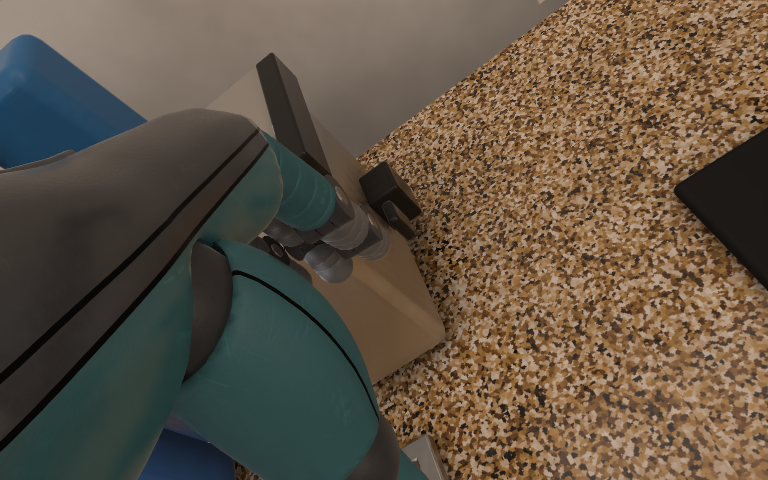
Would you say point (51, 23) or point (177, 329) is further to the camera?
point (51, 23)

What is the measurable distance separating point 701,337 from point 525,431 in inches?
6.76

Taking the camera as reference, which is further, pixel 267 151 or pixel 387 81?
pixel 387 81

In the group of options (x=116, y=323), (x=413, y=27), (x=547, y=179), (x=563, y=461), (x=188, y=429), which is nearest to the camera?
(x=116, y=323)

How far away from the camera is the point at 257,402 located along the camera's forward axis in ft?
0.29

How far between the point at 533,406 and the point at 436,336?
4.74 inches

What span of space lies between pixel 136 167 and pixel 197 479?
626 millimetres

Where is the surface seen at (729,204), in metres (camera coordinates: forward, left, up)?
(0.529, -0.306, 0.031)

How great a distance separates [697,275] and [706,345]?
0.214 ft

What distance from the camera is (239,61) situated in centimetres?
98.5

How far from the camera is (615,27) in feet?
2.37

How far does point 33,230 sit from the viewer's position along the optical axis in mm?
65

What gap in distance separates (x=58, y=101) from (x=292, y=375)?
0.64 metres

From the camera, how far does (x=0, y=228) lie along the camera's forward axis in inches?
2.49

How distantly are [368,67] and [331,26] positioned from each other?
0.344 ft

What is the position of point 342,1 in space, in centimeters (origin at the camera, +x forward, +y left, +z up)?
(96.5, 6.7, 38.6)

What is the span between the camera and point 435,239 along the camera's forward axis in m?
0.71

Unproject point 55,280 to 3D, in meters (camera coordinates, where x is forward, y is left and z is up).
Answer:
(0.064, 0.035, -0.004)

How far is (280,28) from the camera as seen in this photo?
3.171 feet

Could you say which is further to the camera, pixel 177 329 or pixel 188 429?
pixel 188 429

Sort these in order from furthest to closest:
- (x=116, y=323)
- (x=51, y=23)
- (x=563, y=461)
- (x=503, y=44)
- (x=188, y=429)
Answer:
(x=503, y=44) > (x=51, y=23) > (x=188, y=429) > (x=563, y=461) > (x=116, y=323)

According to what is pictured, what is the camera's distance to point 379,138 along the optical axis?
117.7 centimetres

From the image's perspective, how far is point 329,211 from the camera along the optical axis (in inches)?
6.75
